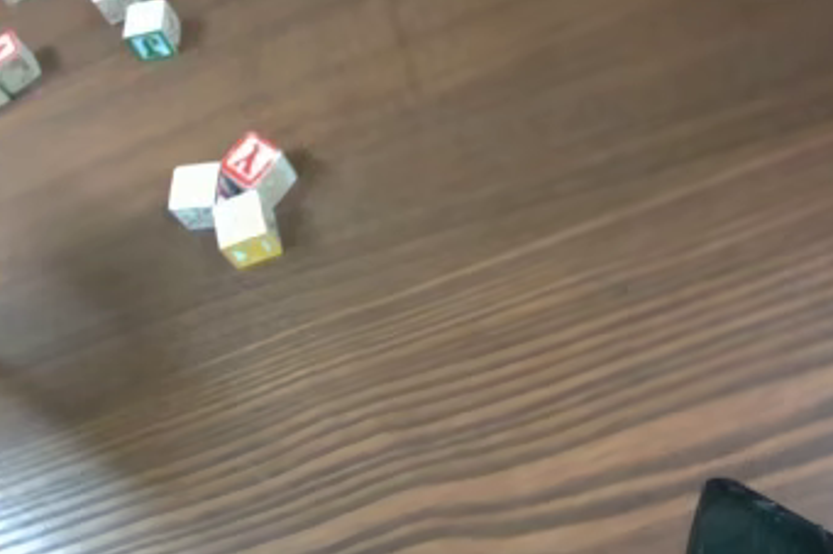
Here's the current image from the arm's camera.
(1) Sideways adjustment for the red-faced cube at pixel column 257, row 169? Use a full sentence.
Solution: The lateral move that lines the hand up with the red-faced cube at pixel column 257, row 169 is 3.2 cm to the left.
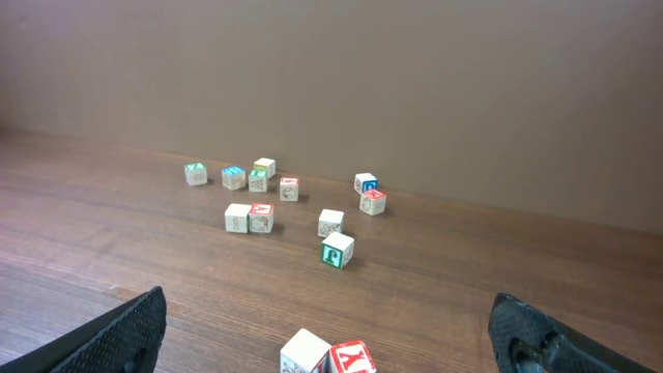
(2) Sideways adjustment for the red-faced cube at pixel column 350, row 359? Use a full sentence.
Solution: The lateral move that lines the hand up with the red-faced cube at pixel column 350, row 359 is 1.7 cm to the right.
